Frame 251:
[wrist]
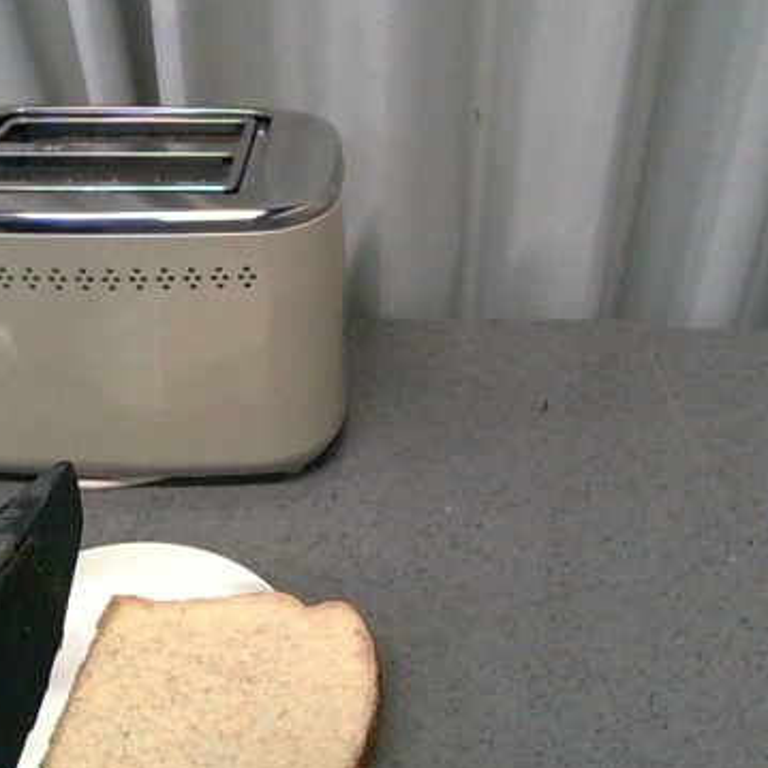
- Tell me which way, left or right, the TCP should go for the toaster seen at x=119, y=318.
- Left, judging by the image.
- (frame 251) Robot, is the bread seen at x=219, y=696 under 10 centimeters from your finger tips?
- nope
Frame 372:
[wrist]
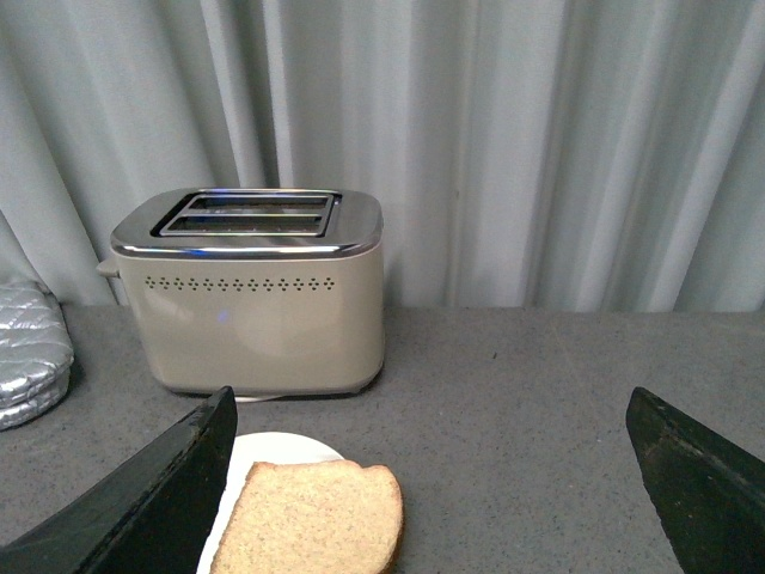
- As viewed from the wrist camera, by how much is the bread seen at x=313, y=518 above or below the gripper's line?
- Move 25.9 centimeters down.
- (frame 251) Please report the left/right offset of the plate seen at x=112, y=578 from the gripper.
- Around 12.7 centimeters left.
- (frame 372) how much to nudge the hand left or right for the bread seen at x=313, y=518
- My estimate is 6.1 centimeters left.
